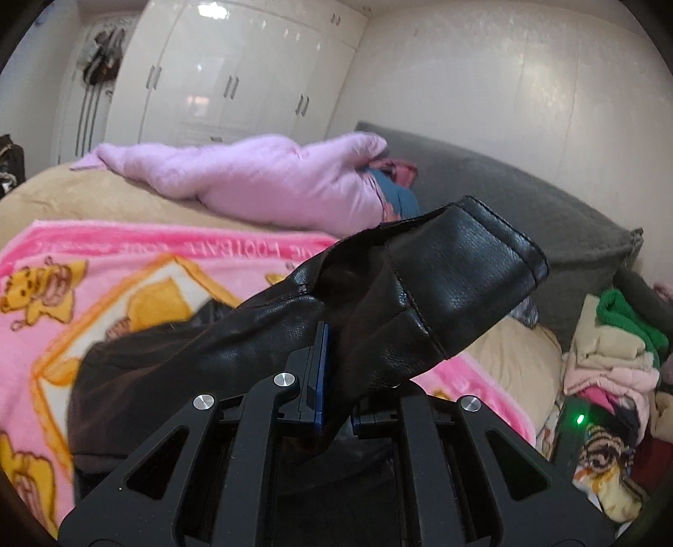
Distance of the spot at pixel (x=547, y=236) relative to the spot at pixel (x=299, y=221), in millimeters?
approx. 1080 mm

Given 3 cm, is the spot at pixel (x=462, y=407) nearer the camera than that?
no

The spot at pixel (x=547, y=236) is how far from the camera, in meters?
approx. 0.879 m

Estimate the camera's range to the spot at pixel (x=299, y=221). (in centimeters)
approx. 83.1 cm

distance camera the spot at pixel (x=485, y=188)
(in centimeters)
approx. 115.5 cm

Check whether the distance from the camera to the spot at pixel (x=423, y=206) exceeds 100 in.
no

